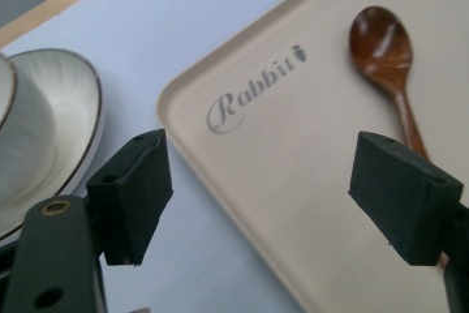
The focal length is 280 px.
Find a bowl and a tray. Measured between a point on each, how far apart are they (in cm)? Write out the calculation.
Bowl: pixel (11, 125), depth ≈ 15.8 cm
Tray: pixel (266, 110), depth ≈ 21.0 cm
Difference across the image ≈ 14.9 cm
Depth difference = 21.0 − 15.8 = 5.2 cm
Straight-line distance = √(difference across the image² + depth difference²) = √(14.9² + 5.2²) = 15.8 cm
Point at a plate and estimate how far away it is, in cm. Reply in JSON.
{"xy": [63, 73], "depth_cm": 25.6}
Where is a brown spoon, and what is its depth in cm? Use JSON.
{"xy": [381, 50], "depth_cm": 20.0}
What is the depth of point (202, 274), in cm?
16.5
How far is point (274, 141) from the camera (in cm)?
19.7
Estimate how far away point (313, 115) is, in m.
0.20
